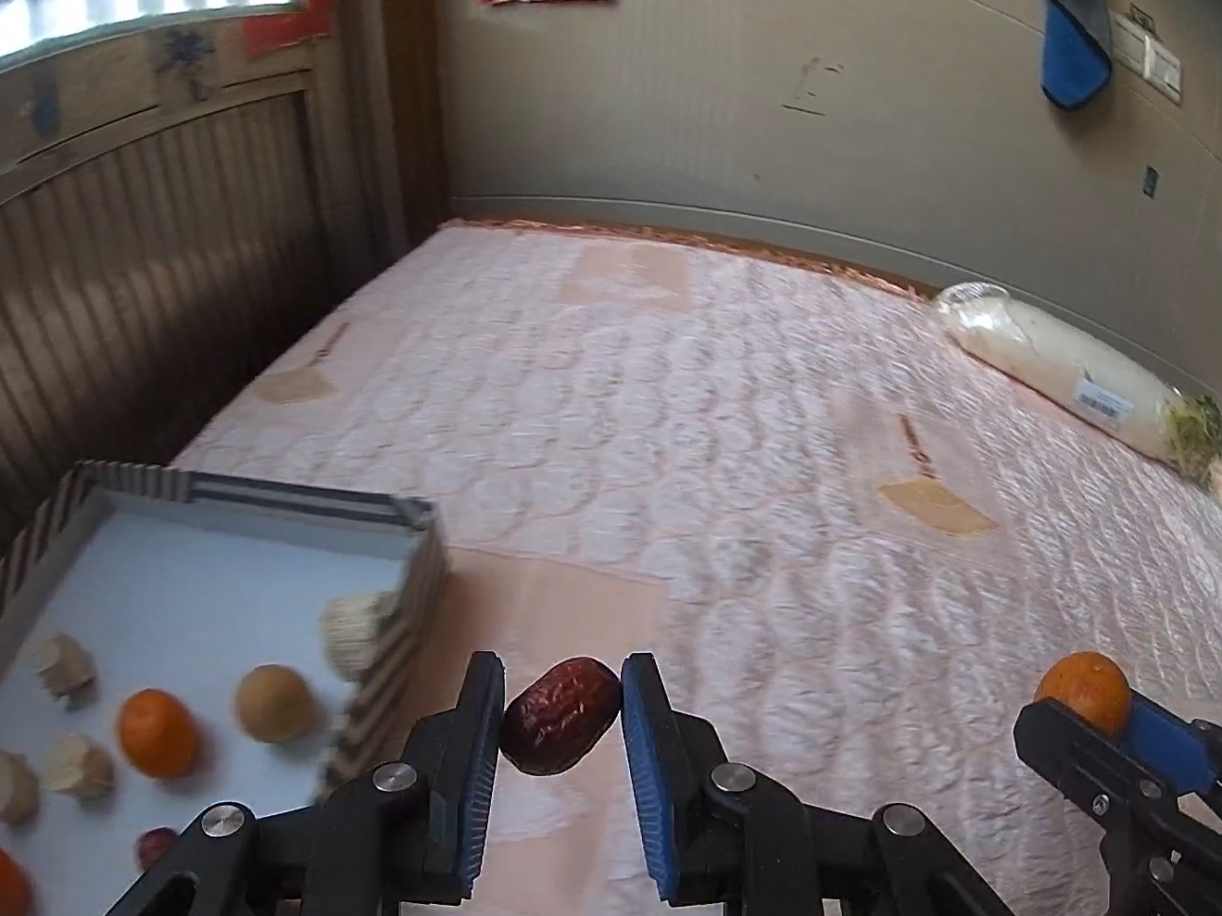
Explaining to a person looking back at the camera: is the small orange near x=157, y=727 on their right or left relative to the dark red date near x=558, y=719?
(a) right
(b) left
a
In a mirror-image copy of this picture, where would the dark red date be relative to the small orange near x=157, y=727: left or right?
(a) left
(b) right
a
